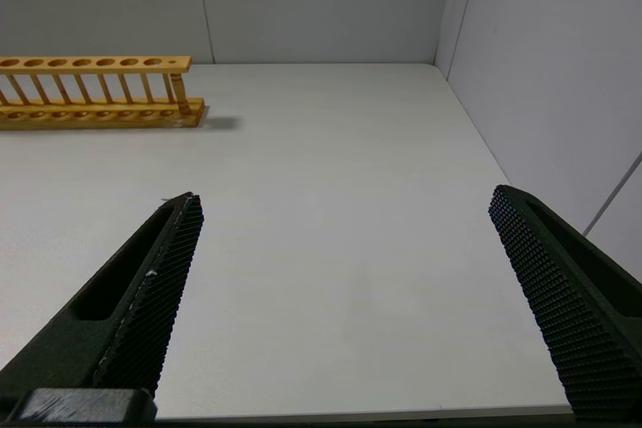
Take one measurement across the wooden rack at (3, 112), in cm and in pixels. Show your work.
Real size ≈ 9.3 cm
Opposite edges: (67, 57), (67, 128)
Size in pixels = 128 - 57 = 71 px
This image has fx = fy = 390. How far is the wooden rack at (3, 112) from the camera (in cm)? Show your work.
Distance = focal length * real size / size in pixels = 390 * 9.3 / 71 = 51.1 cm
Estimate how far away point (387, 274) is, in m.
0.36
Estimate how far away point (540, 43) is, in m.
0.43
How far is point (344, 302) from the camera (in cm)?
32.4
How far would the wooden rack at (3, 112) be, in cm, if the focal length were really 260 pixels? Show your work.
Distance = focal length * real size / size in pixels = 260 * 9.3 / 71 = 34.1 cm
